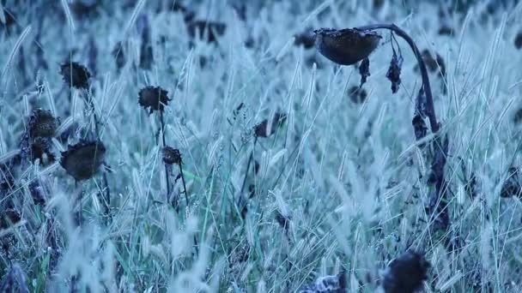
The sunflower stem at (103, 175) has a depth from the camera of 353.7 cm.
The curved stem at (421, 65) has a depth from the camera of 330.3 cm.
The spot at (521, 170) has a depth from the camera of 341.0 cm.
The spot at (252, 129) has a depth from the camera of 371.4 cm.
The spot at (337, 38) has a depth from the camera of 309.4 cm.
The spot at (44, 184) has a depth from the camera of 331.9 cm.
